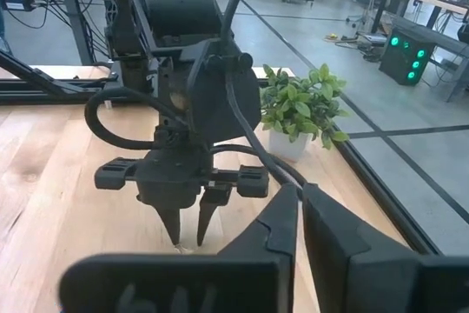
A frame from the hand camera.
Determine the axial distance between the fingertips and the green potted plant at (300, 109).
Approx. 11.5 inches.
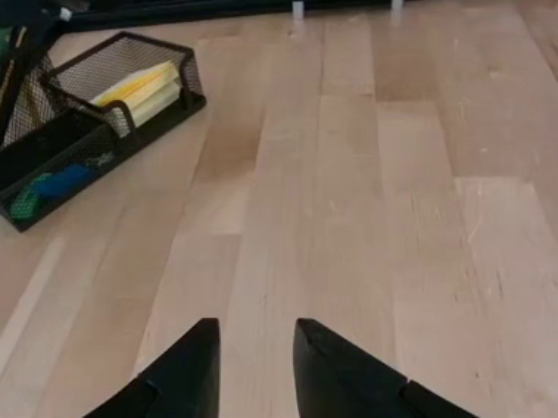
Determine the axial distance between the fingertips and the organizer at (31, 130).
Approx. 12.5 inches.
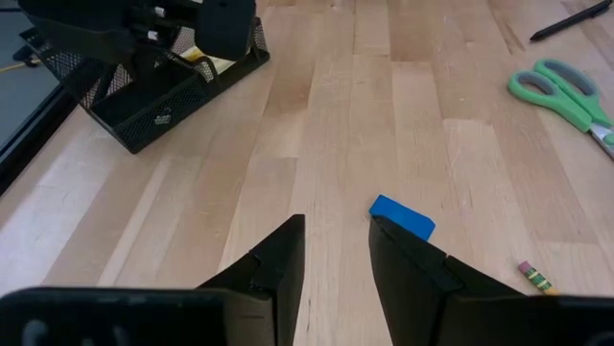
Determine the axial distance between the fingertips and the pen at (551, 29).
Approx. 12.7 inches.
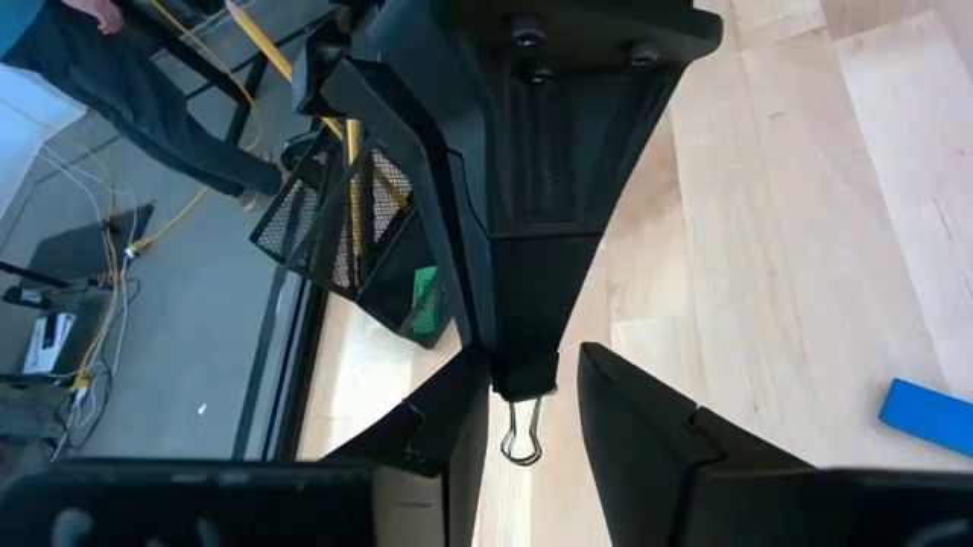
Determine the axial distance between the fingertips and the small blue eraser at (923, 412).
Approx. 2.8 inches.
